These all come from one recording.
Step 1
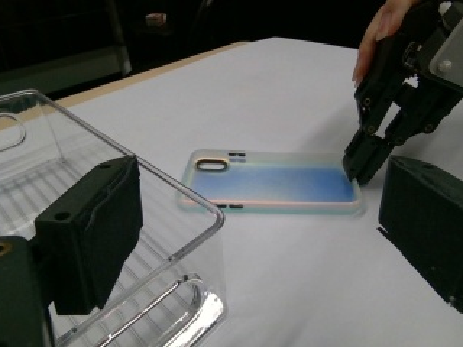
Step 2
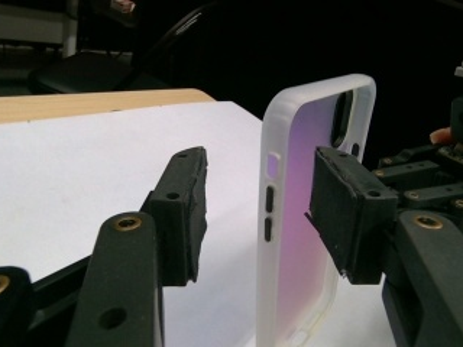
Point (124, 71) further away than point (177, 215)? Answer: Yep
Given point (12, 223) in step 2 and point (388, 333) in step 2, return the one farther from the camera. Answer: point (388, 333) in step 2
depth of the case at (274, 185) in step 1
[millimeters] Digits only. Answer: 275
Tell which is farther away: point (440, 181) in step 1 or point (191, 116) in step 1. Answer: point (191, 116) in step 1
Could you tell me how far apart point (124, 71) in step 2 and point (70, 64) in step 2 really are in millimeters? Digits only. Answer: 174
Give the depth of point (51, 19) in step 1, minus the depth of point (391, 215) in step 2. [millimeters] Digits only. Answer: 1566
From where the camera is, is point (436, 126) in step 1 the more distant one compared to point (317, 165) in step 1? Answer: Nope
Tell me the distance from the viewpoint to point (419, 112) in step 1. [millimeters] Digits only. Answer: 230
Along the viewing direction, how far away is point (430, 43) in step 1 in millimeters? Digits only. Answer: 180
